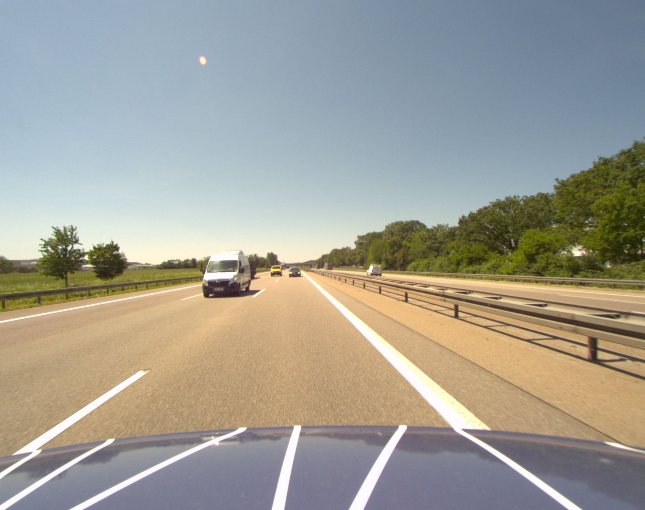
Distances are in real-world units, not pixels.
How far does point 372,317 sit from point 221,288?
9.68 meters

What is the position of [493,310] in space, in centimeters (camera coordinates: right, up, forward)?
(339, -113, 655)

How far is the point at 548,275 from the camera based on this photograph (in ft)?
107

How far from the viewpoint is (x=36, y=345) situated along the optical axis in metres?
6.77

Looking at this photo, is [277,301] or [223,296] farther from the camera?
[223,296]

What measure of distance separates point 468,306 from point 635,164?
144ft

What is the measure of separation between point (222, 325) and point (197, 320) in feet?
5.33

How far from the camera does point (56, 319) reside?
35.0 feet

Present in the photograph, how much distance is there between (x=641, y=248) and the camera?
98.5ft

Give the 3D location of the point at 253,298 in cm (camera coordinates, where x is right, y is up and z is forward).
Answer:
(-380, -235, 1625)

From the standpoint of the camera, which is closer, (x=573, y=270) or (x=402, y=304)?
(x=402, y=304)

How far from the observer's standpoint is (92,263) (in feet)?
97.1

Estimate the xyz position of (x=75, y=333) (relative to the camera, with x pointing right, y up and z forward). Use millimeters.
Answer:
(-6995, -2217, 8084)

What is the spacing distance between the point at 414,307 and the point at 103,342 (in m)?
10.00

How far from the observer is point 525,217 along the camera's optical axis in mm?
56720

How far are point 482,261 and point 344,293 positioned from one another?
3654 cm

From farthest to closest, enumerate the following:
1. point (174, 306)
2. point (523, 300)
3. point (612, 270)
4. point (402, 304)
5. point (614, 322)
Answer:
point (612, 270) > point (523, 300) > point (174, 306) > point (402, 304) > point (614, 322)

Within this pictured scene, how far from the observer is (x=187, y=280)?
41.7m

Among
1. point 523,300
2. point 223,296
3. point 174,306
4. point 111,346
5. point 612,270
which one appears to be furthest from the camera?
point 612,270

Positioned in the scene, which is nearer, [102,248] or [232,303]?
[232,303]

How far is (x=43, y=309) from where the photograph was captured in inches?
544

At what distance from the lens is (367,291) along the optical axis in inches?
761

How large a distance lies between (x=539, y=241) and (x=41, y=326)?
41624 millimetres
